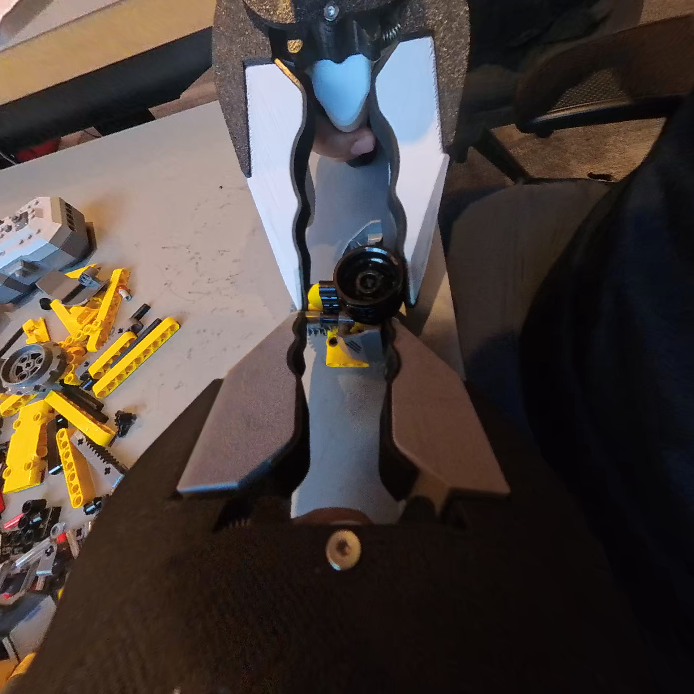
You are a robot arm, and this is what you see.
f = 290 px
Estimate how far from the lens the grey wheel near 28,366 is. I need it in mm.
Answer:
203 mm.
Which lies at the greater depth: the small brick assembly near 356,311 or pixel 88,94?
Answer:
Pixel 88,94.
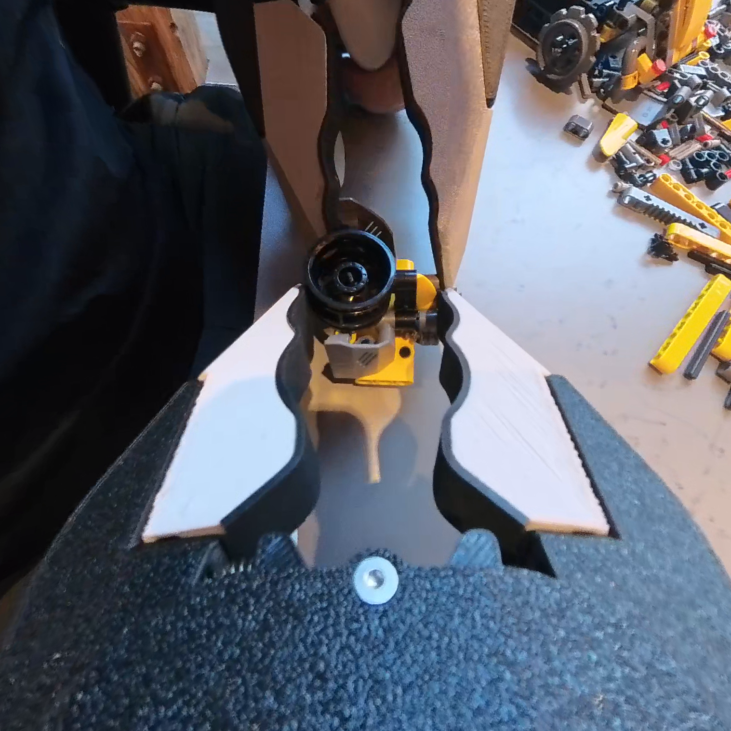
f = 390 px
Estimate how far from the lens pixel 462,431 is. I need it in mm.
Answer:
80 mm.
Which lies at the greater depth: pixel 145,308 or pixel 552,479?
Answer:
Pixel 145,308.
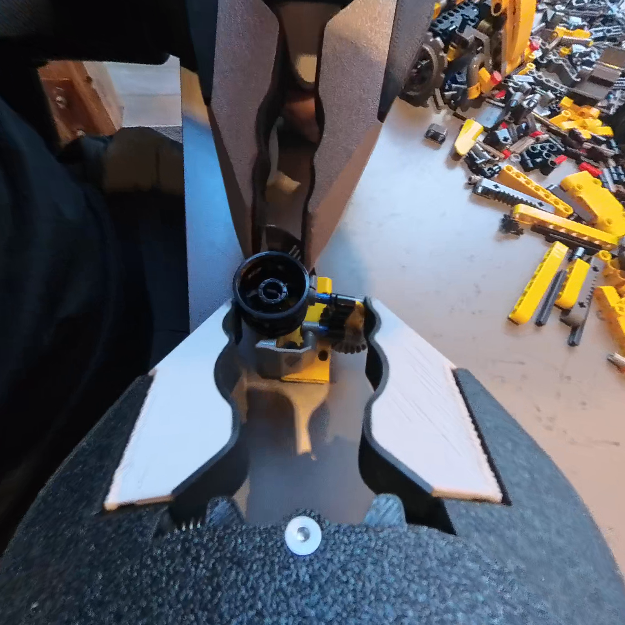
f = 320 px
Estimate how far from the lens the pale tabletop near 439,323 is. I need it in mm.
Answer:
187 mm.
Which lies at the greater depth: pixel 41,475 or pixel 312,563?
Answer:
Pixel 41,475.
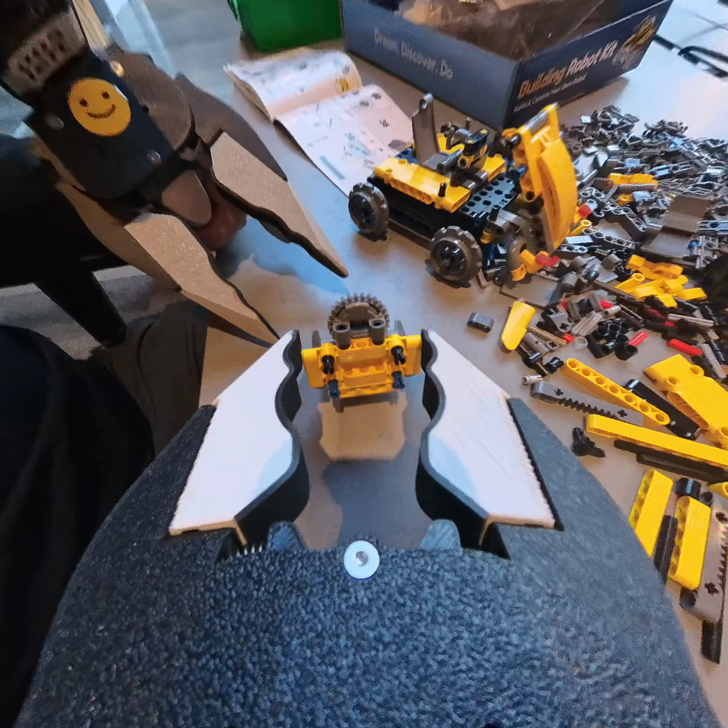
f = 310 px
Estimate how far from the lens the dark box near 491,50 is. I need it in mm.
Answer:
306 mm.
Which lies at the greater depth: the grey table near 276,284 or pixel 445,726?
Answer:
The grey table near 276,284.
